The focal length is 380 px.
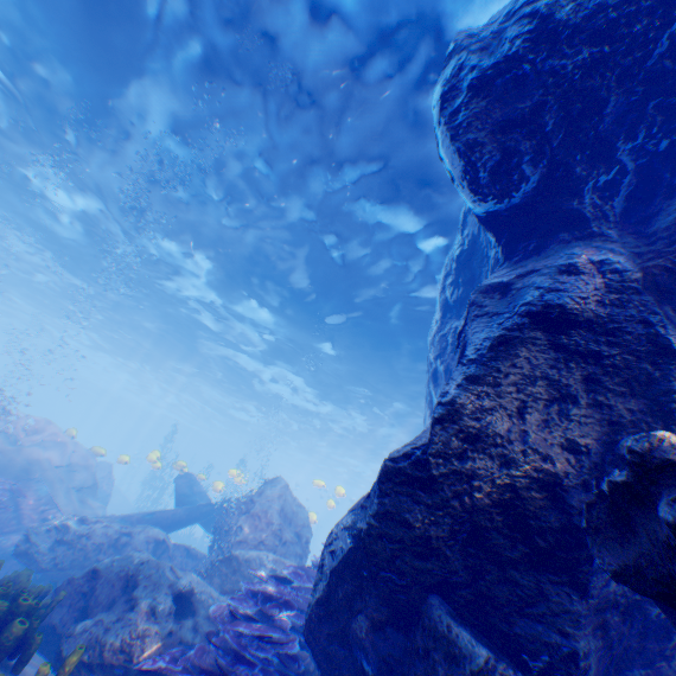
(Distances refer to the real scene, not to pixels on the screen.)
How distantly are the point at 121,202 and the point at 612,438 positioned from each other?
59.2 ft

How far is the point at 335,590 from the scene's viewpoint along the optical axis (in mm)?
4222

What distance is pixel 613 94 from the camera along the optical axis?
3761 mm

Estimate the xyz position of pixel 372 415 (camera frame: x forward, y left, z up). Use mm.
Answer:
(28477, -2654, -5797)

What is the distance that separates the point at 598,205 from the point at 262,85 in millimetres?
8408

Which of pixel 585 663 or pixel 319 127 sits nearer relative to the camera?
pixel 585 663

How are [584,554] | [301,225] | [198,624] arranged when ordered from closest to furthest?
[584,554]
[198,624]
[301,225]

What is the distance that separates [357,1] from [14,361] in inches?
3629

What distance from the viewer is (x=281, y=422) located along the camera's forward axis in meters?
41.2

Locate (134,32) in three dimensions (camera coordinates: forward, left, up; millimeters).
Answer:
(9320, 4964, 7479)

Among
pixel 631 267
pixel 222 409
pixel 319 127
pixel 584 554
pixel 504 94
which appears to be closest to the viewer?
pixel 584 554

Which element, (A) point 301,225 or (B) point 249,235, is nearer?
(A) point 301,225

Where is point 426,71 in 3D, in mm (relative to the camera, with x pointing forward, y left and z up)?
(7808, -1848, 5555)

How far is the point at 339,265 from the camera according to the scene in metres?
14.3

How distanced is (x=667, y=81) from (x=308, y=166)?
343 inches

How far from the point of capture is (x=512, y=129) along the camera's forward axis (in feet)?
13.4

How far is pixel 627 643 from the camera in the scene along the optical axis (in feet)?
11.9

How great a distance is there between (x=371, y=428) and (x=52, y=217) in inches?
983

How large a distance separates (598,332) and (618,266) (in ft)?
2.61

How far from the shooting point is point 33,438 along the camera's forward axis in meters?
15.4

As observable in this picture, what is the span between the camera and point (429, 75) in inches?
309

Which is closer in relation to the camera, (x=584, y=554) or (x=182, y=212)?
(x=584, y=554)

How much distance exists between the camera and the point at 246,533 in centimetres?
1040
